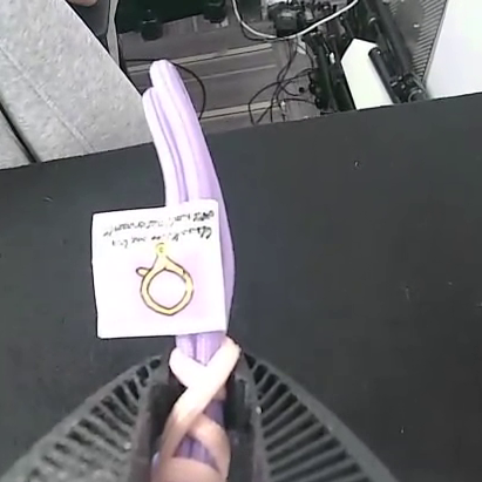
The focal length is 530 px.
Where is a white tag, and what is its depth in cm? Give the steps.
Location: (157, 257)
Endpoints: (153, 209), (163, 334)
Span in pixels = √((163 - 153)² + (334 - 209)²) = 125 px
Real span ≈ 3.2 cm
Depth = focal length × real span / span in pixels = 530 × 3.2 / 125 = 13.6 cm
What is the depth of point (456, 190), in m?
0.368
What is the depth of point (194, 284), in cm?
12.9
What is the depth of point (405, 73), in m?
0.639
